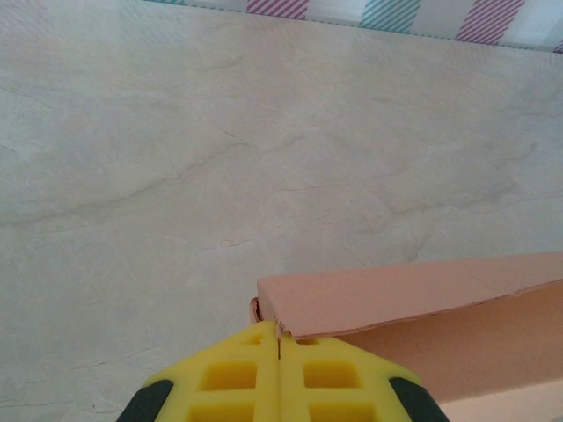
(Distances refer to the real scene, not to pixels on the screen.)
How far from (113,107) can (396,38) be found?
413 millimetres

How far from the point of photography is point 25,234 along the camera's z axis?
8.41 inches

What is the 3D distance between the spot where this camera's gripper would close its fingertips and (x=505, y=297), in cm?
6.4

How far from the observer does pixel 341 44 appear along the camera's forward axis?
1.508 feet

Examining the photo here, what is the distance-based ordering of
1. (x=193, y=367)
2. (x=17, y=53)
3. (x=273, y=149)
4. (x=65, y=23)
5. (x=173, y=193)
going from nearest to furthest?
(x=193, y=367)
(x=173, y=193)
(x=273, y=149)
(x=17, y=53)
(x=65, y=23)

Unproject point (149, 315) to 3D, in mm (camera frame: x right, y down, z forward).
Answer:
(-73, 59, 197)

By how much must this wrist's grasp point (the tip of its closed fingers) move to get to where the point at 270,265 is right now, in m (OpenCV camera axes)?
(-0.005, 0.001, 0.139)

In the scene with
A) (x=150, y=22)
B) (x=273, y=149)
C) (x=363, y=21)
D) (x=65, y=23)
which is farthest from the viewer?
(x=363, y=21)

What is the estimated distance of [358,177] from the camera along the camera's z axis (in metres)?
0.301

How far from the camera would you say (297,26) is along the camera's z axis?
0.468 m

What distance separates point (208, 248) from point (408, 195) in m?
0.178

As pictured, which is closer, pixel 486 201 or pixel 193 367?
pixel 193 367

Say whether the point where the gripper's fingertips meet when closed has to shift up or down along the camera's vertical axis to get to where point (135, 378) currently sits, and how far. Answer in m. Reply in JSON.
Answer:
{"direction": "down", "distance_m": 0.050}

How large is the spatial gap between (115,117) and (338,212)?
20.4cm

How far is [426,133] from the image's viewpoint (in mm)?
363

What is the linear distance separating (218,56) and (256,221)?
0.755 ft

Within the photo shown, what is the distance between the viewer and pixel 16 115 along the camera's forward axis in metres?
0.274

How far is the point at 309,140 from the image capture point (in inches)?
12.63

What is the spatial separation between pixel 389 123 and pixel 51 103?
0.318 metres

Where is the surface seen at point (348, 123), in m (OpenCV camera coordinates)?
(0.073, -0.090, 0.349)

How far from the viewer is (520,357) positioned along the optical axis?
106 mm

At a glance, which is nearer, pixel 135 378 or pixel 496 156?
pixel 135 378

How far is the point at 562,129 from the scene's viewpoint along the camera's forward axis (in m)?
0.423

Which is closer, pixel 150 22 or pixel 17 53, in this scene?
pixel 17 53

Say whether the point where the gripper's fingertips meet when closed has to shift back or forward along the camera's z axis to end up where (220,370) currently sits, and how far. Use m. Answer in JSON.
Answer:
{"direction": "back", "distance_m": 0.022}

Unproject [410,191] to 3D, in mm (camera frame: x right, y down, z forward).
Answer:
(118, -18, 302)

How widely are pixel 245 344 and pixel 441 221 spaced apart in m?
0.254
